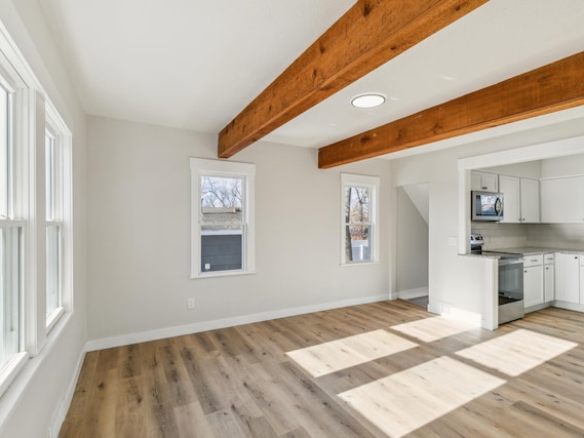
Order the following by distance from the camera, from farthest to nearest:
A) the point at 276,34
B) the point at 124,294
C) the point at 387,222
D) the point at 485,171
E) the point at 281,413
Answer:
the point at 387,222 > the point at 485,171 > the point at 124,294 > the point at 281,413 > the point at 276,34

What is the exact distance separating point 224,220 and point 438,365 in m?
2.89

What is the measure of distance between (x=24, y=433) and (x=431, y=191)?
196 inches

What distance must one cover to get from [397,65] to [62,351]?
10.1 feet

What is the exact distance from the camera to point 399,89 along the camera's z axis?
2581 mm

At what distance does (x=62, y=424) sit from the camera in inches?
82.3

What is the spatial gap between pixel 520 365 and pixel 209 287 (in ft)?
11.1

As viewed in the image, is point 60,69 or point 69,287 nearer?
point 60,69

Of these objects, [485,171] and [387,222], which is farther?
[387,222]

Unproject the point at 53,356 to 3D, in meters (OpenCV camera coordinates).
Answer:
(-1.48, 0.86, 1.92)

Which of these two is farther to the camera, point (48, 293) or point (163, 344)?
point (163, 344)

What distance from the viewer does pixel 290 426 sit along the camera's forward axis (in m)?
2.13

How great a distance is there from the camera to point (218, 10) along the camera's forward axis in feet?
5.46

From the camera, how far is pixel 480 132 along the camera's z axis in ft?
12.3

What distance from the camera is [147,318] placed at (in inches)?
141

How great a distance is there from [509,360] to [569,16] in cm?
293

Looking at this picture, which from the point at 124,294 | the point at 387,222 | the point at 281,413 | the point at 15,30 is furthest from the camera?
the point at 387,222

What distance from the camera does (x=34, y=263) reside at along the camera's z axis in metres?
1.62

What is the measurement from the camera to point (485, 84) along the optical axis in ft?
8.35

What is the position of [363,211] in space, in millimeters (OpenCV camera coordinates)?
(1235, -122, 5374)

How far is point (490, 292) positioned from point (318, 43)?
3.77m

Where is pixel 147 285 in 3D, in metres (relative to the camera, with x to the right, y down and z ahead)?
(-1.67, 0.77, 3.58)

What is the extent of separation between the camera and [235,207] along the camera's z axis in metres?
4.16
